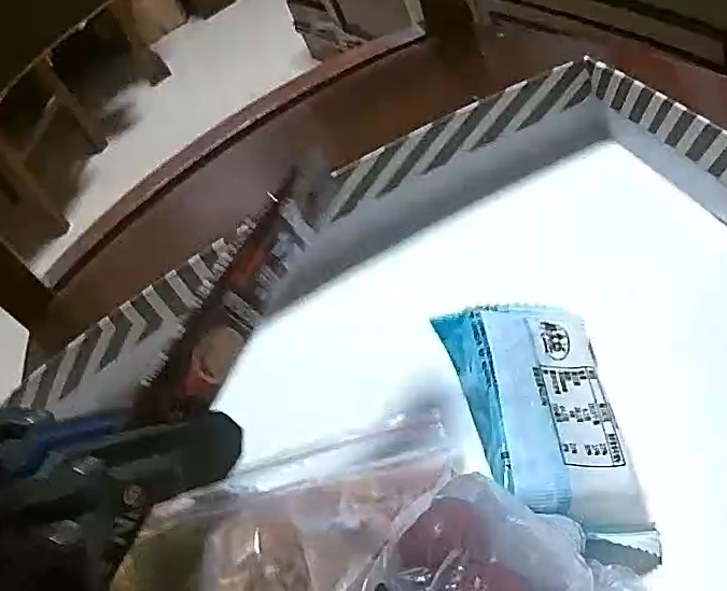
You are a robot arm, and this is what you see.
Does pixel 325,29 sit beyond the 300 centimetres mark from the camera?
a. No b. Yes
a.
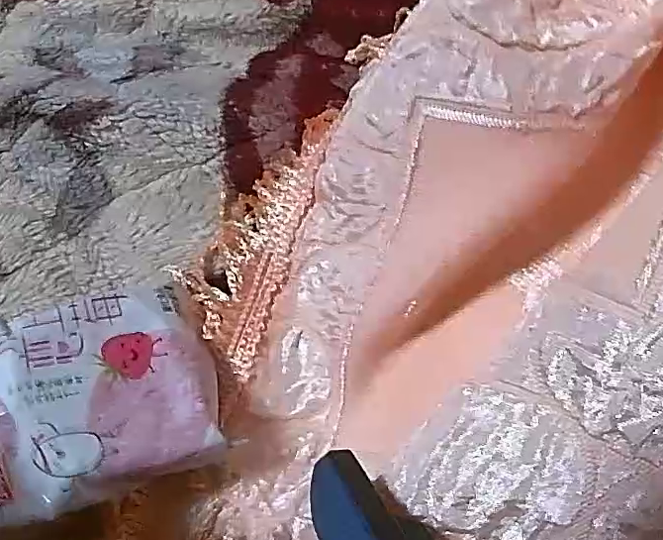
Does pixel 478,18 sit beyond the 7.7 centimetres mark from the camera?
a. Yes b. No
a.
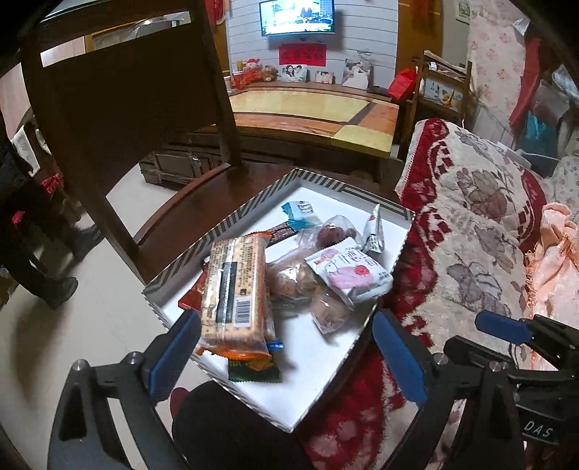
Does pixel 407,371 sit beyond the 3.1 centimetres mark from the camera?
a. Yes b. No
a.
